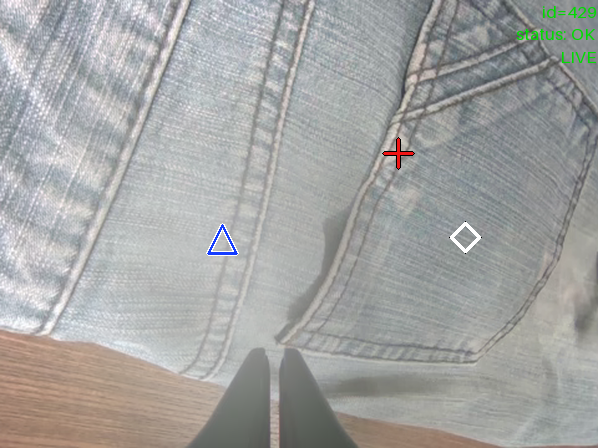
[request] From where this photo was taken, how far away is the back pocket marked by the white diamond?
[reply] Roughly 6.2 in
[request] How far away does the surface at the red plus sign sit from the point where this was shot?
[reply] Roughly 5.2 in
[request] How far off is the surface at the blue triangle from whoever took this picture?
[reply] Roughly 4.3 in
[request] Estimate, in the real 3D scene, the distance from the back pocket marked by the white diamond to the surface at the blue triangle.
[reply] Roughly 3.9 in
